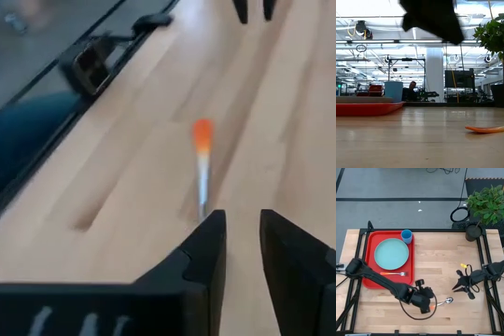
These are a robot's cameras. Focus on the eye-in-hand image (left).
(1) Compute the depth of the spoon near (202, 159) in camera coordinates. Roughly is fine.
Solution: 26 cm.
(2) The spoon near (202, 159) right of the gripper? Answer yes or no.
Solution: No.
